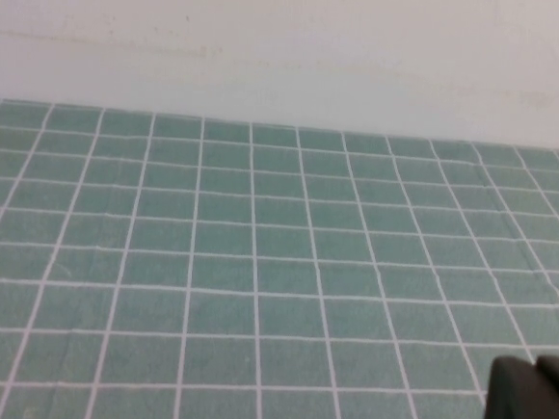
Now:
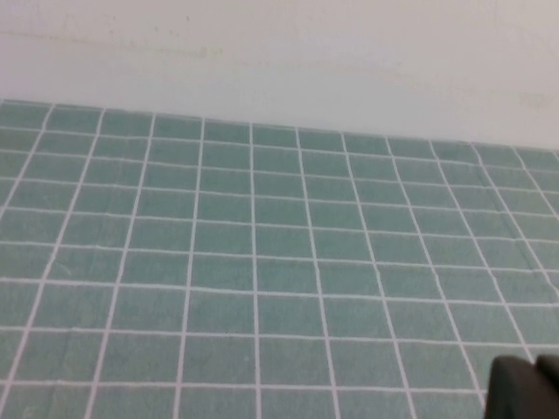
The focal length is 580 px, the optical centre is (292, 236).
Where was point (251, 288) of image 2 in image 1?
[251, 289]
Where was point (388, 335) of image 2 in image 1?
[389, 336]
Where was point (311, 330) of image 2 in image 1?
[312, 332]
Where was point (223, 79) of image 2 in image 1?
[223, 79]
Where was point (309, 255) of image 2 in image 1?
[310, 256]
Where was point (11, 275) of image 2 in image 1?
[11, 276]
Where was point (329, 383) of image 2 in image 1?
[329, 385]
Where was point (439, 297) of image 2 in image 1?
[439, 298]
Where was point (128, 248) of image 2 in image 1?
[128, 249]
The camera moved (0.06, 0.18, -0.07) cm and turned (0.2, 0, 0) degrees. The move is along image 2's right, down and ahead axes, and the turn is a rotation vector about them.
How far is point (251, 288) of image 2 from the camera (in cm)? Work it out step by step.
Same point in image 1: (251, 289)
Lens distortion: small
With the camera's turn undone = (251, 289) rotated by (-0.2, 0, 0) degrees = (251, 291)
Parallax in y = 291 - 288 = 3 px, too small to triangulate
Depth: about 39.0 cm
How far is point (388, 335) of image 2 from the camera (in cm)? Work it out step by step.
Same point in image 1: (389, 336)
Lens distortion: small
With the camera's turn undone = (389, 336) rotated by (-0.2, 0, 0) degrees = (389, 338)
Parallax in y = 338 - 335 = 3 px, too small to triangulate
Depth: about 38.0 cm
